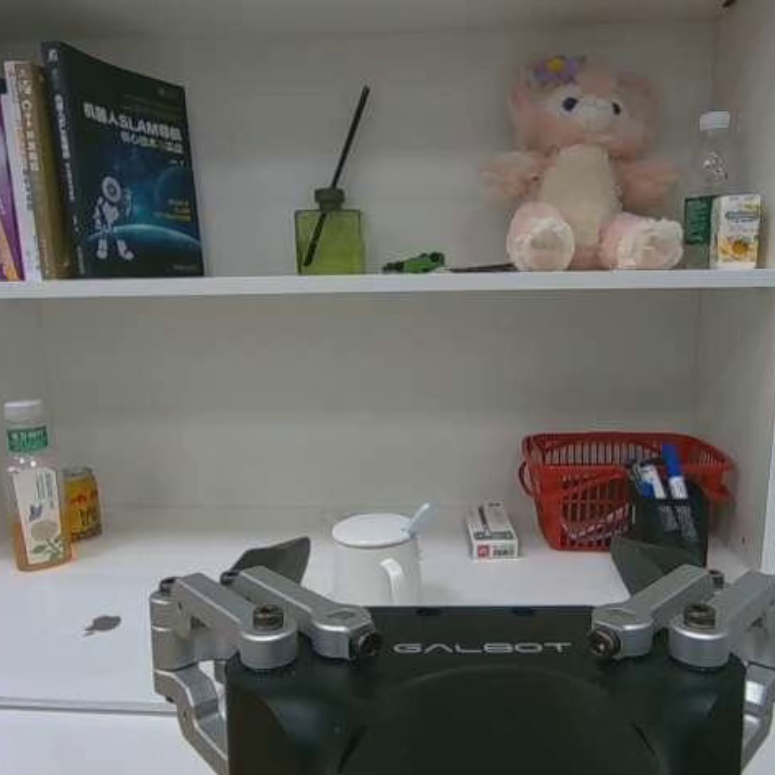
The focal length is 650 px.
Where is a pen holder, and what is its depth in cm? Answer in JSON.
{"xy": [664, 523], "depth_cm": 67.9}
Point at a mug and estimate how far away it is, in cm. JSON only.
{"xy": [377, 549], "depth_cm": 60.6}
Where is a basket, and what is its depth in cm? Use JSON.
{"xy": [574, 474], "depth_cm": 76.4}
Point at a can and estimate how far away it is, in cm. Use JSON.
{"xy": [82, 516], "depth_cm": 85.2}
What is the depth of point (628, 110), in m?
0.786
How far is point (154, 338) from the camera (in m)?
0.945
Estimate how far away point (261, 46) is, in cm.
85.3
